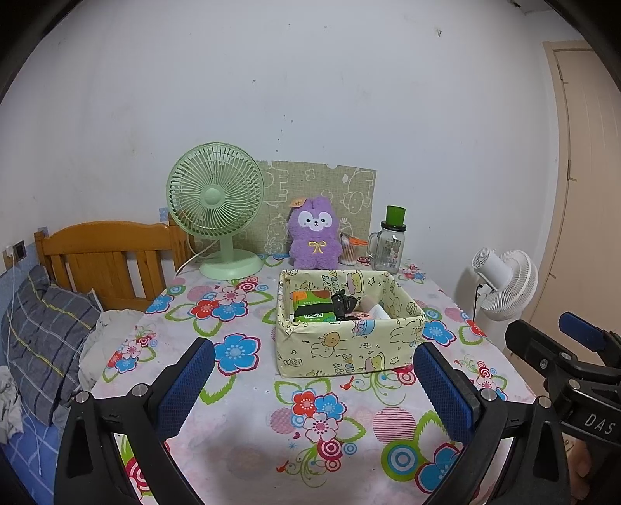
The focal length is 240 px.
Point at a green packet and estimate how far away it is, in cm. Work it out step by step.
Location: (311, 305)
Edges: (293, 307), (332, 305)
Apparent size = √((332 - 293)² + (307 - 305)²) = 39 px
Actual size ≈ 5.4 cm
Distance from the camera = focal length · actual size / apparent size = 240 · 5.4 / 39 = 33.2 cm
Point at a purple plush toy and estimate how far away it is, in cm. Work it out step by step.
Location: (313, 223)
Edges: (291, 235), (337, 231)
Apparent size = √((337 - 291)² + (235 - 231)²) = 46 px
Actual size ≈ 12.7 cm
Distance from the camera = focal length · actual size / apparent size = 240 · 12.7 / 46 = 66.3 cm
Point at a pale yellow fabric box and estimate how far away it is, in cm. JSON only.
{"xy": [339, 348], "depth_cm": 28.7}
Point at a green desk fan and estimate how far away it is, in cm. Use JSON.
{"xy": [214, 186], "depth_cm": 43.2}
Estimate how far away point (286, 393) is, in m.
0.286
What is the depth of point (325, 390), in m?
0.294
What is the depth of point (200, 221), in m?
0.463
